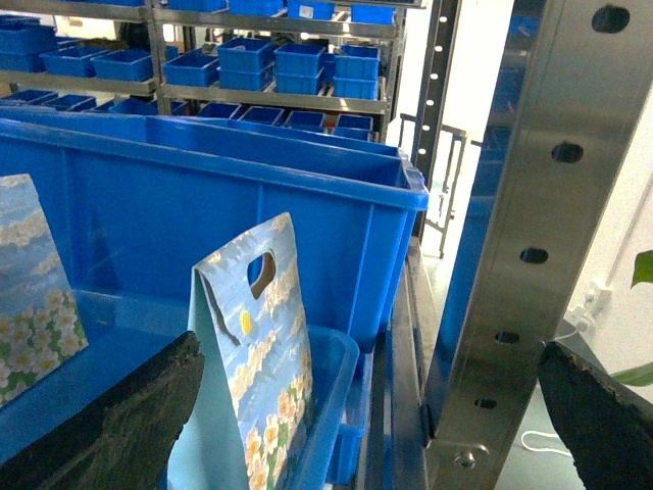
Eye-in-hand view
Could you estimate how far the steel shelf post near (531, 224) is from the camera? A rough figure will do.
Around 19 centimeters
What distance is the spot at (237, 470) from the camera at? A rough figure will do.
Around 19 centimeters
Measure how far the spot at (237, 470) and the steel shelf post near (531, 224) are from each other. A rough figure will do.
Around 18 centimeters
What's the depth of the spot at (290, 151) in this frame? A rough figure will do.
Around 71 centimeters
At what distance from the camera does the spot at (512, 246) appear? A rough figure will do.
Around 20 centimeters
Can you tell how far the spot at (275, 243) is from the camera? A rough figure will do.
Around 24 centimeters
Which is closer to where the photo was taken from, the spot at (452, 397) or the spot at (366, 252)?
The spot at (452, 397)
